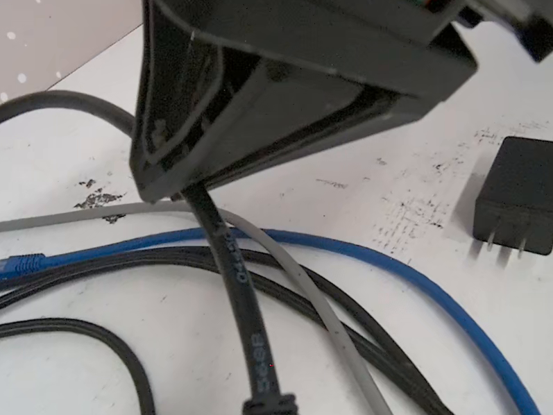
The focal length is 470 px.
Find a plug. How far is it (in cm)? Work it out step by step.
Location: (521, 200)
Edge pixels: (508, 246), (538, 139)
Size in the image = sqrt((538 - 508)^2 + (246 - 139)^2) = 111 px
Physical size ≈ 5.3 cm
Distance = focal length * physical size / size in the image = 470 * 5.3 / 111 = 22.4 cm
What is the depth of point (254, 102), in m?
0.082
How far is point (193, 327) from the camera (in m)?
0.233
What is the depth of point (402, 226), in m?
0.248
